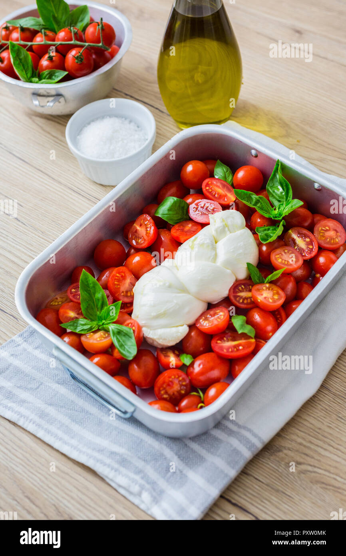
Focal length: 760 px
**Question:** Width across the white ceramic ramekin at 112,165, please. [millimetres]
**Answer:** Roughly 82 mm

